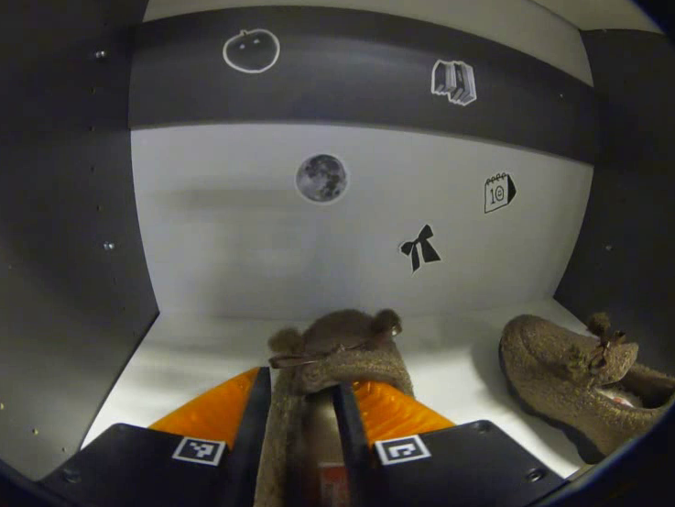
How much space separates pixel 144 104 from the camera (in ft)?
0.551

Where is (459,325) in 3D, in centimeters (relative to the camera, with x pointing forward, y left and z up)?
(29.3, -13.5, -9.1)

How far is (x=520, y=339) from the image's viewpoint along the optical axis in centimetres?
19.5

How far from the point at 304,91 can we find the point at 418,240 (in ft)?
0.566

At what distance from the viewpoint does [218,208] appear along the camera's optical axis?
0.728 feet

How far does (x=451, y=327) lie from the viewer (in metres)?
0.290

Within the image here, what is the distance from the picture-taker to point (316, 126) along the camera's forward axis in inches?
7.90

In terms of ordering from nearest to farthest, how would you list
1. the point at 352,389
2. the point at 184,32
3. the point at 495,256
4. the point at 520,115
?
the point at 352,389, the point at 184,32, the point at 520,115, the point at 495,256

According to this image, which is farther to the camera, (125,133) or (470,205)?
(470,205)

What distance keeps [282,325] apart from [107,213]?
196mm

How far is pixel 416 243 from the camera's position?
10.23 inches

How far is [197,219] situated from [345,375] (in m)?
0.182

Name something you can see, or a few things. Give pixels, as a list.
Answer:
- fuzzy brown shoe (331, 350)

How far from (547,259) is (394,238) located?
0.218 meters

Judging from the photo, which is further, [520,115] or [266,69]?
[520,115]

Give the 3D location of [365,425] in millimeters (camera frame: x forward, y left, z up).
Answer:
(90, -13, -71)

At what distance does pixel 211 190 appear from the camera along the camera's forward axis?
214 millimetres

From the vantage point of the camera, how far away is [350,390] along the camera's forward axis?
122 millimetres
